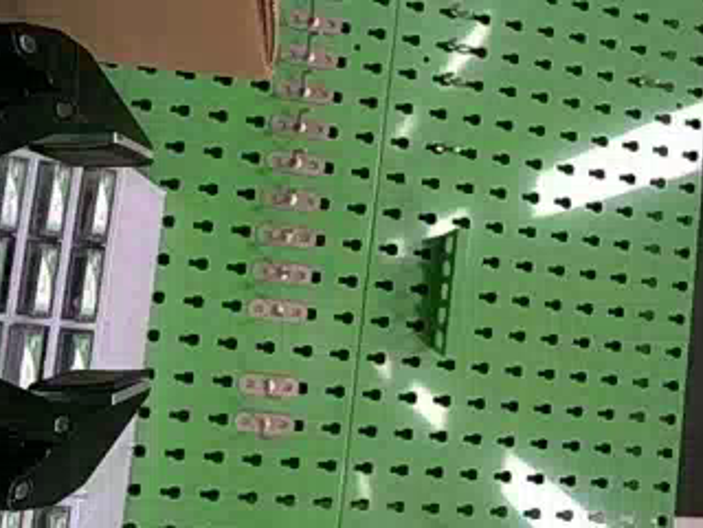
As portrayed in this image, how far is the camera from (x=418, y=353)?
28.37 inches

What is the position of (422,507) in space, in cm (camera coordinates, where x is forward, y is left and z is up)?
(72.0, -10.9, -37.3)

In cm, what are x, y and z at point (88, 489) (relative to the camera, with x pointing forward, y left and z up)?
(53.3, 29.8, -25.6)

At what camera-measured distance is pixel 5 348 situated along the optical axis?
1.629 feet

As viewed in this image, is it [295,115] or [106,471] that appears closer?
[106,471]

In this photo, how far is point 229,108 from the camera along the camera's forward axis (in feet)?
2.321

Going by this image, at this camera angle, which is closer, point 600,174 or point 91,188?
point 91,188

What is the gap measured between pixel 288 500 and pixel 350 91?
62.9cm

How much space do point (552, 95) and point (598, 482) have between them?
0.633 m

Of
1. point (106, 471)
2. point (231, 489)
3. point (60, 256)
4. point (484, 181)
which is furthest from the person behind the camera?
point (484, 181)

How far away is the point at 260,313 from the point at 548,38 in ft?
2.088

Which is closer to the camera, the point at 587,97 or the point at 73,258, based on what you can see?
the point at 73,258

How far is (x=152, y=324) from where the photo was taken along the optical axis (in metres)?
0.679

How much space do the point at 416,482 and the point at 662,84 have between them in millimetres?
768

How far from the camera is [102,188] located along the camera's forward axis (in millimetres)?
511

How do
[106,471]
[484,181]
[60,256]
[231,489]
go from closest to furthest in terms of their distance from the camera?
[60,256]
[106,471]
[231,489]
[484,181]

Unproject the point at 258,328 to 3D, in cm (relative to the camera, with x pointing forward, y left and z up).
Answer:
(69.6, 13.7, -9.5)

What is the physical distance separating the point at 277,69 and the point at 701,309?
5.631ft

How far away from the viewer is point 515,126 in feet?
2.481

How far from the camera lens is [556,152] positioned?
2.499ft

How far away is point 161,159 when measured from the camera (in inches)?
27.27

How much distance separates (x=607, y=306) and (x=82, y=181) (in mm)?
764

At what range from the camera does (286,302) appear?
0.701 meters
